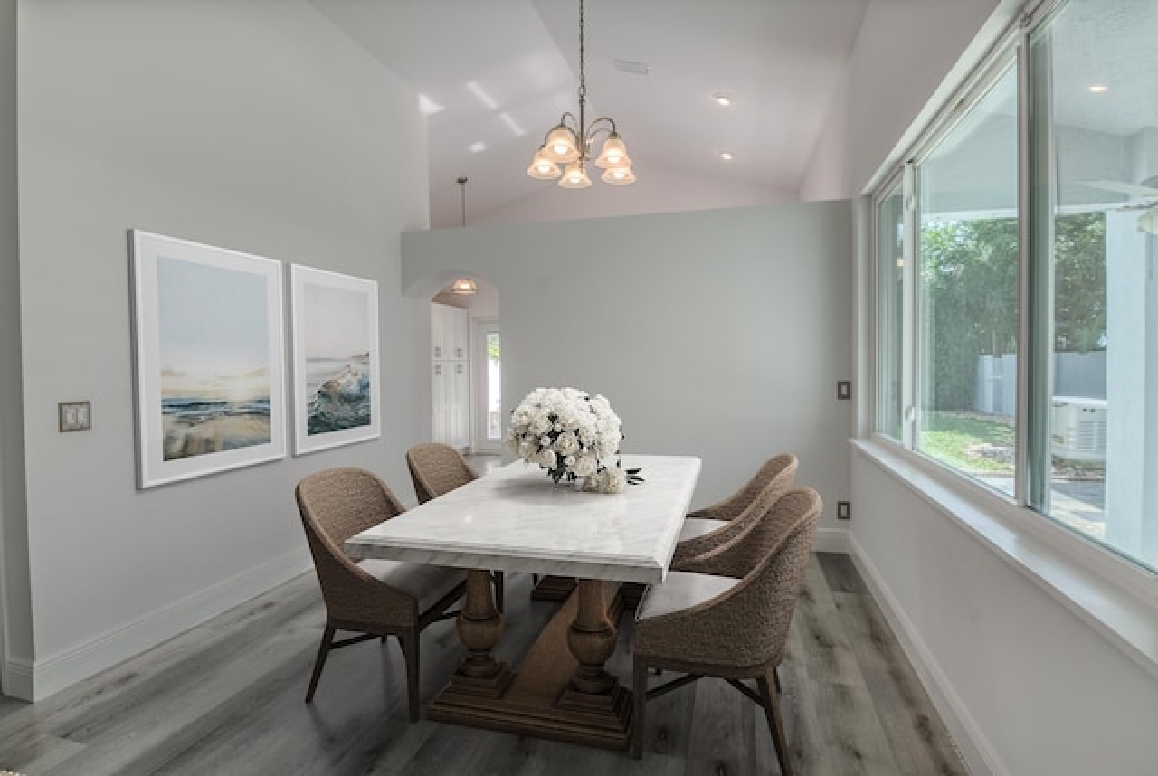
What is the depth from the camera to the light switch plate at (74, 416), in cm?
249.4
